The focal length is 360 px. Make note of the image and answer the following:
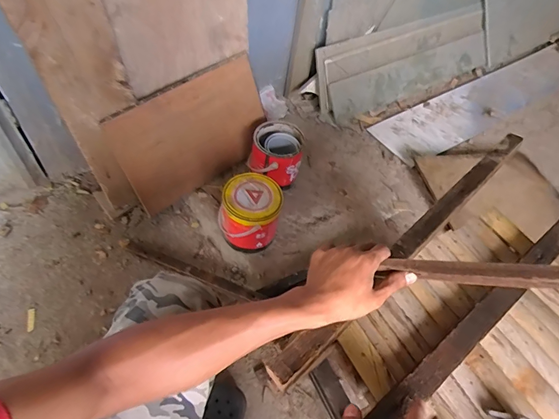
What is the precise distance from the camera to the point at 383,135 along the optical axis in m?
1.34

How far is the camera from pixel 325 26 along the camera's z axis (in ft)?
4.04

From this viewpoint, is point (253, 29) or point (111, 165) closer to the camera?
point (111, 165)

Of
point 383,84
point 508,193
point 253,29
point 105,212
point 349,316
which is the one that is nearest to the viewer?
point 349,316

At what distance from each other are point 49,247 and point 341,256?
0.86 meters

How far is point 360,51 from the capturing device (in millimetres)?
1306

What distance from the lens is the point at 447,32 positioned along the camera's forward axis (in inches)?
59.28

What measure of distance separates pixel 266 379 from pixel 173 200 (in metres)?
0.56

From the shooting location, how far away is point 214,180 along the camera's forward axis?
1.11m

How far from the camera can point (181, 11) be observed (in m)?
0.87

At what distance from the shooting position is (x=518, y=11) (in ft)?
5.54

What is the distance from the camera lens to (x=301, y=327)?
41.6cm

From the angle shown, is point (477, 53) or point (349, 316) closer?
point (349, 316)

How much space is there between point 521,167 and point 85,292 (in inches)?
54.71

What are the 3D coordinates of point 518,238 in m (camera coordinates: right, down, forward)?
(0.384, 0.047, 0.616)

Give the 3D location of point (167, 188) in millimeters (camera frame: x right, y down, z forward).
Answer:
(-328, -60, 1025)

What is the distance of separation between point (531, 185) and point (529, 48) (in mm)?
916

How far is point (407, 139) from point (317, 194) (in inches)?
17.08

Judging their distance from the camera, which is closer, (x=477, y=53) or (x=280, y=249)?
(x=280, y=249)

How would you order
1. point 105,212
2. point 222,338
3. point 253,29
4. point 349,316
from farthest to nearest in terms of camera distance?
point 253,29 > point 105,212 > point 349,316 > point 222,338

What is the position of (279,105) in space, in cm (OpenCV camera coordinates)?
(-0.3, -39.1, 136.1)

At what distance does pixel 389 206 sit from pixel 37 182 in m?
1.06

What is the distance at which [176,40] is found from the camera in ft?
2.96
